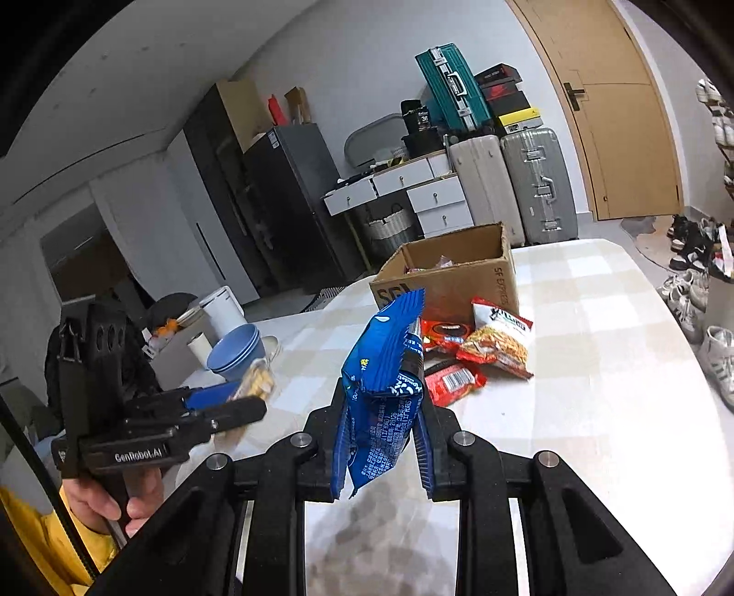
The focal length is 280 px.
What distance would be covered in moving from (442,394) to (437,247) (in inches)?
11.32

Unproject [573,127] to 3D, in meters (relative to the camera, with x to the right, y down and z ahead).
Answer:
(1.440, -1.409, 1.336)

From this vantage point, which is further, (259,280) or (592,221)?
(259,280)

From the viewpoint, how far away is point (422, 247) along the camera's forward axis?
1.618 feet

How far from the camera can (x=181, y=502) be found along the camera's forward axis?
0.052m

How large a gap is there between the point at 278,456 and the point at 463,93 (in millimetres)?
1871

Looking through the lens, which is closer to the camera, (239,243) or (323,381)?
(323,381)

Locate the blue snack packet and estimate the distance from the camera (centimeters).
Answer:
[383, 394], 10.2 centimeters

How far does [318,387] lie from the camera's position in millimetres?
436

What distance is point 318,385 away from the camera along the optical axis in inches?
17.38

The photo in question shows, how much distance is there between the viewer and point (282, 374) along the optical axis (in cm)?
50.7

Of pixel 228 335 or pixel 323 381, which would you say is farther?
pixel 228 335

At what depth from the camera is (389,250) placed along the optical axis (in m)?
1.938

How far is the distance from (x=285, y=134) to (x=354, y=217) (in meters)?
0.880

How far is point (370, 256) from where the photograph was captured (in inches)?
85.19

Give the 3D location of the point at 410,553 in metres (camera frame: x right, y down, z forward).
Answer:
(0.025, 0.184, 0.161)

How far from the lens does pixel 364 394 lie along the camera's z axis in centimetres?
10.4

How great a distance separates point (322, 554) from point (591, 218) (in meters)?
2.462
